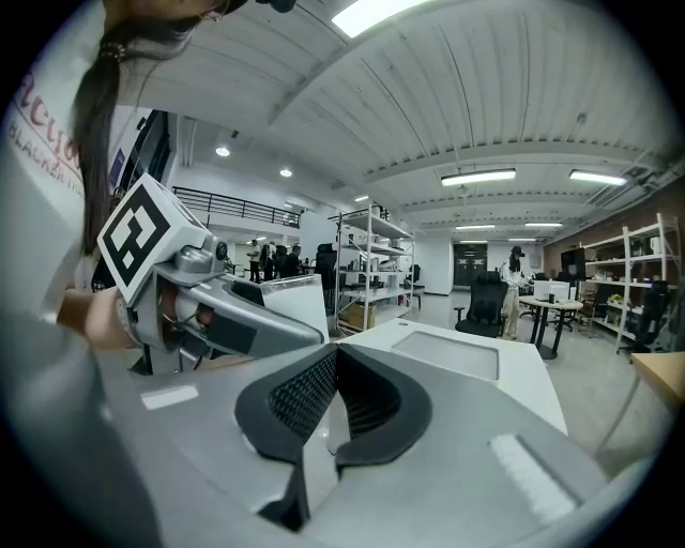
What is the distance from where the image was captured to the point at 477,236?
423.4cm

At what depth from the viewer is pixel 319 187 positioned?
553.9cm

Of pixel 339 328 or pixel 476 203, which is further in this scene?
pixel 476 203

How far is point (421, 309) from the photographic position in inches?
125.74

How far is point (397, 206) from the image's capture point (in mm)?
3204

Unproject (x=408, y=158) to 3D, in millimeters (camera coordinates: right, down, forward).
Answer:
(842, -1444, 1784)

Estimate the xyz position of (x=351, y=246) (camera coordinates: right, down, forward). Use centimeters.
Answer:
(10.0, -28.8, 200.0)

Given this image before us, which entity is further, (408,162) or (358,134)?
(408,162)

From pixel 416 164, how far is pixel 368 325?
2.056 metres

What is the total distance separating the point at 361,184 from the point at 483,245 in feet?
15.152

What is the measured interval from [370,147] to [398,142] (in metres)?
0.333

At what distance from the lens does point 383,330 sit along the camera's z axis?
635 mm

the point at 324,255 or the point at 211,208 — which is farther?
the point at 211,208

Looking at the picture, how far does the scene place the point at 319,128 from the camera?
4.521 feet

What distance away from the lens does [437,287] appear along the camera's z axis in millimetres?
4677

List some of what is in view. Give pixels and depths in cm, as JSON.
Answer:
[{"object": "flat grey tray", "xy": [450, 354], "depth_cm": 38.4}]

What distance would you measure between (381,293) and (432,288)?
345.2cm

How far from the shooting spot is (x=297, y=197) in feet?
21.318
